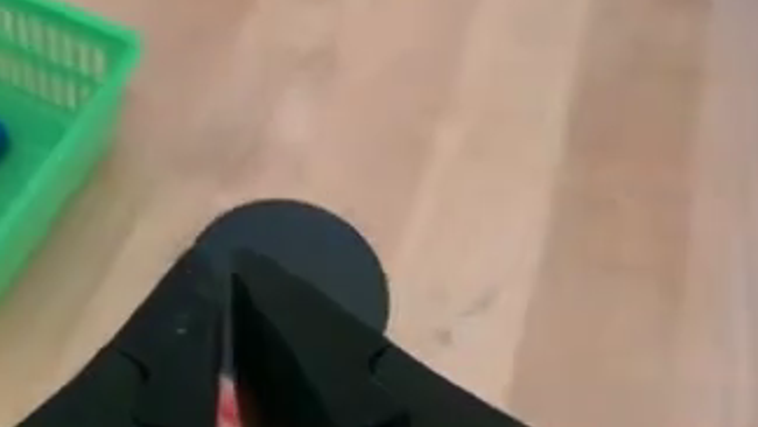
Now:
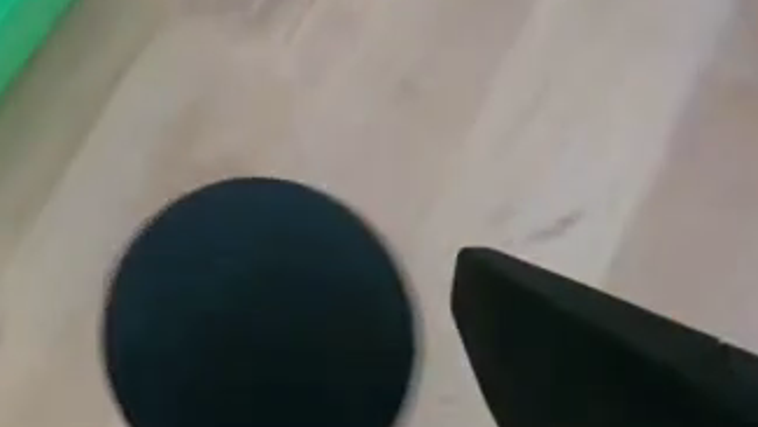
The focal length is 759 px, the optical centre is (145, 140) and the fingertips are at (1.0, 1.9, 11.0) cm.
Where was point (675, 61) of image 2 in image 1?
[535, 184]
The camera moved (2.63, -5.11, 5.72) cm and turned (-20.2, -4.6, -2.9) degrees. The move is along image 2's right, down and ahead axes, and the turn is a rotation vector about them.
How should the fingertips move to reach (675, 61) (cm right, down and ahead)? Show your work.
In image 1: (535, 184)
Lens distortion: small
Without the rotation = (535, 184) rotated by (20.2, 4.6, 2.9) degrees = (638, -71)
Parallax in y = -71 - 61 = -132 px
Pixels from centre = -71 - 140 = -211 px
Depth = (focal length · move down - pixels from centre · move ahead) / parallax = (759 · (-5.11) - (-211) · 5.72) / (-132) = (-3878.49 - (-1206.92)) / (-132) = -2671.57 / (-132) = 20.2 cm
Right of the camera ≈ 14.3 cm
Down from the camera ≈ -2.1 cm
From the fingertips = (right, down, depth) - fingertips = (14.3, -2.1, 20.2) - (1.0, 1.9, 11.0) = (13.3, -4.0, 9.2) cm
Between the fingers? no
